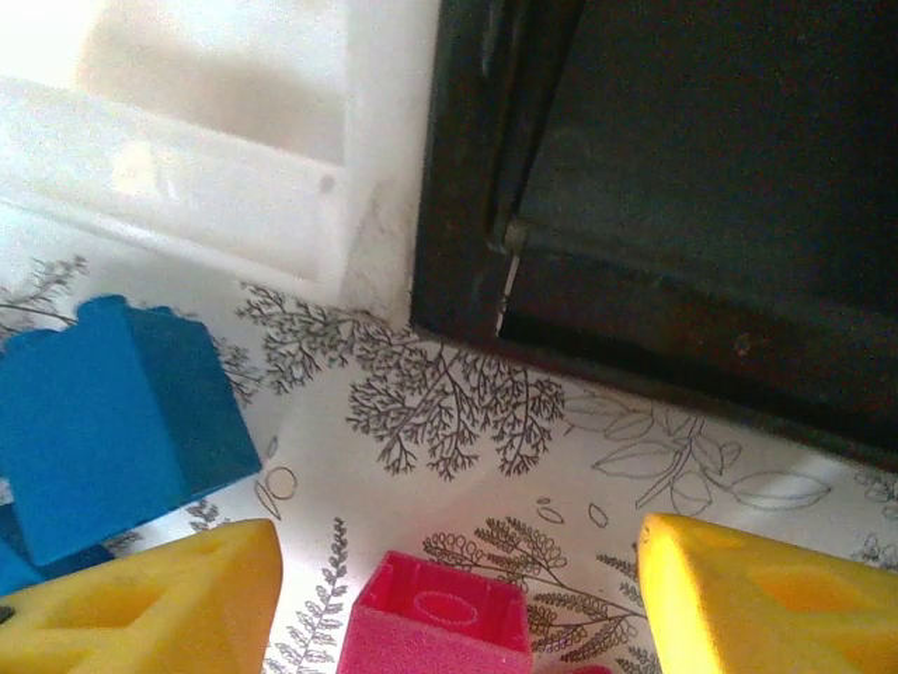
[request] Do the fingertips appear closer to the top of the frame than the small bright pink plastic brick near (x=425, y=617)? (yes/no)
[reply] yes
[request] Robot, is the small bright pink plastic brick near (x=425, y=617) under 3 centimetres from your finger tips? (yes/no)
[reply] yes
